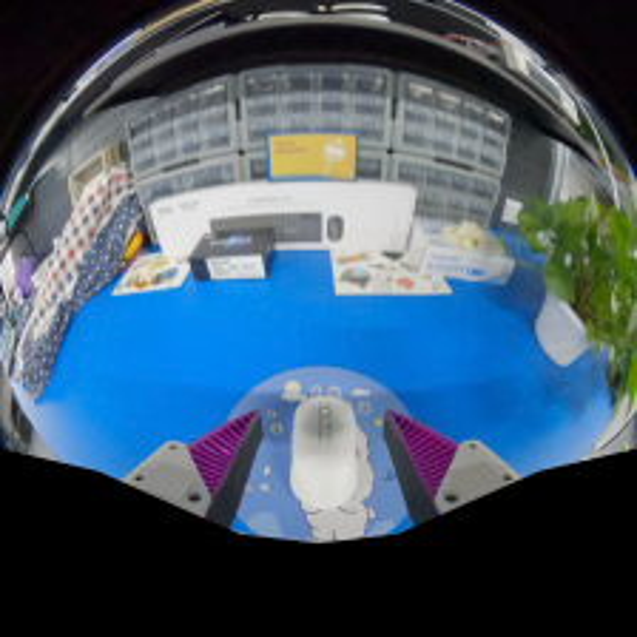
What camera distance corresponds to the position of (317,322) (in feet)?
1.155

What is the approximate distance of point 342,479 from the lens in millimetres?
202

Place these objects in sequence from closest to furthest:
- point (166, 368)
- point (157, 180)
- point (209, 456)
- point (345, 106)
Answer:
point (209, 456), point (166, 368), point (345, 106), point (157, 180)

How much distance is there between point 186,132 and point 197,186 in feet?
0.440

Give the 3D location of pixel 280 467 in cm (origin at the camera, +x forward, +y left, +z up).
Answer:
(21.3, 3.9, -14.9)

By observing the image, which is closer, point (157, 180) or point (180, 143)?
point (180, 143)

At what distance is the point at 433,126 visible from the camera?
33.0cm

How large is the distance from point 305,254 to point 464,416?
15.28 inches

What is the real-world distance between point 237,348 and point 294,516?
0.222 metres

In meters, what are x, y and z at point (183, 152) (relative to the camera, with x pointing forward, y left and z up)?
(0.370, 0.283, 0.345)

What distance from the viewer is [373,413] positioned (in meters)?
0.253

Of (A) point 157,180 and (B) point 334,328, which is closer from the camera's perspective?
(B) point 334,328

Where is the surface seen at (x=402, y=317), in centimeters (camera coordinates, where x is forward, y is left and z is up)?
(35.9, -12.4, 0.1)

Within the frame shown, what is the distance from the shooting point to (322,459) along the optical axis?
211mm

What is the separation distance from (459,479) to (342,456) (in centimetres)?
16.7

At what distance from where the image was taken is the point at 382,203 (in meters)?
0.408

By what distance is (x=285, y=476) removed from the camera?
20.7 centimetres

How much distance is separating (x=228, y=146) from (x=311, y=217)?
0.746 ft

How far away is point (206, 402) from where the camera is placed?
0.865 ft

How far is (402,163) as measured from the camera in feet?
1.309

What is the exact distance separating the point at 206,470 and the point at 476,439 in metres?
0.284

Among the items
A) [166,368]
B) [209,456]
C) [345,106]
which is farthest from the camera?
[345,106]
